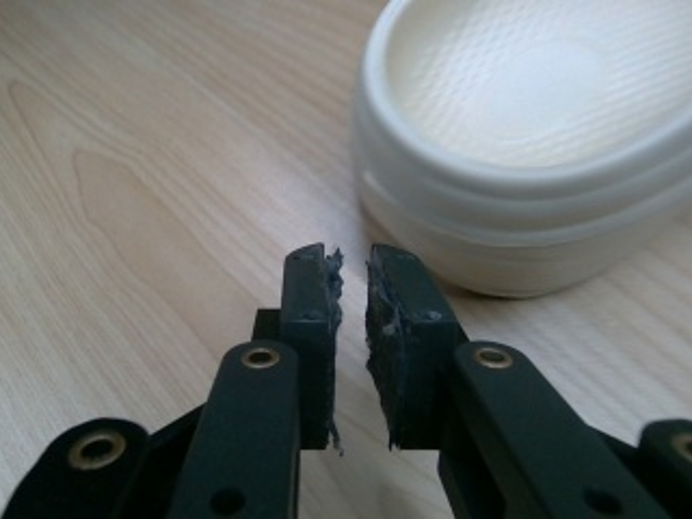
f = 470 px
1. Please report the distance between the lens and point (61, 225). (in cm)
Depth: 15.8 centimeters.
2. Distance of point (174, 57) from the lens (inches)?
About 7.5 inches from the camera.
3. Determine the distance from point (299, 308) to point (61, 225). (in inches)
The distance is about 4.9 inches.
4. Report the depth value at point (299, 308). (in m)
Roughly 0.077 meters from the viewpoint.
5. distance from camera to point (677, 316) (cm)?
Somewhere near 13.0 centimeters.
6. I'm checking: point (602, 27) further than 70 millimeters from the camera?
Yes.
